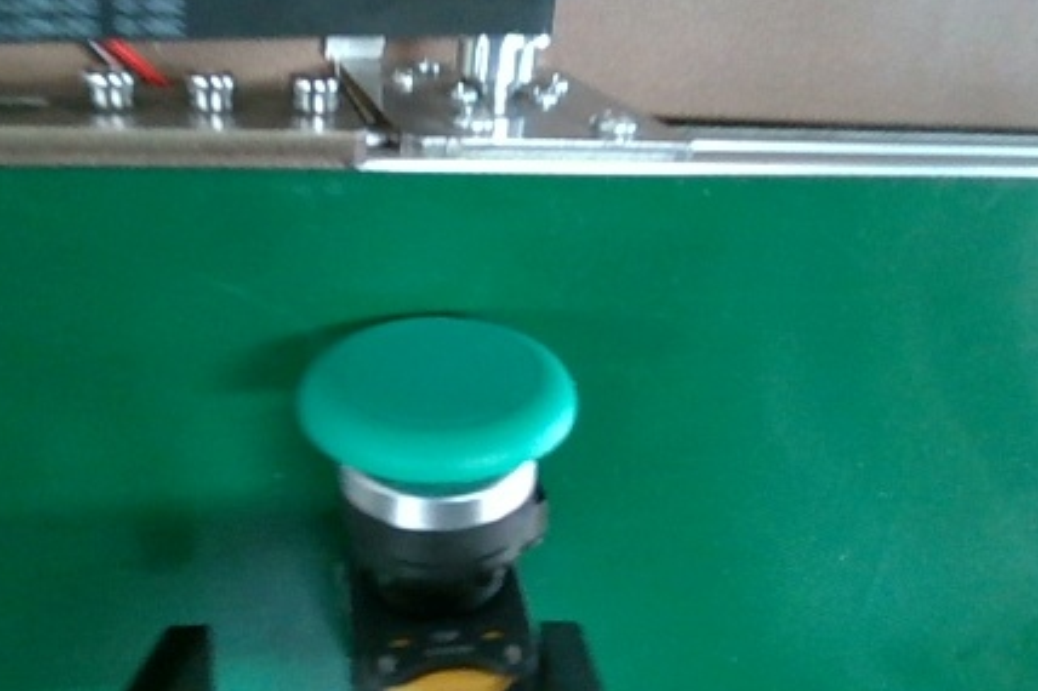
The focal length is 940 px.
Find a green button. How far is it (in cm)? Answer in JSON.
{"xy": [418, 401], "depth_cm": 13.4}
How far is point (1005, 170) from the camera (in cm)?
16.9
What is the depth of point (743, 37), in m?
0.219
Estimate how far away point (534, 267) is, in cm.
15.0
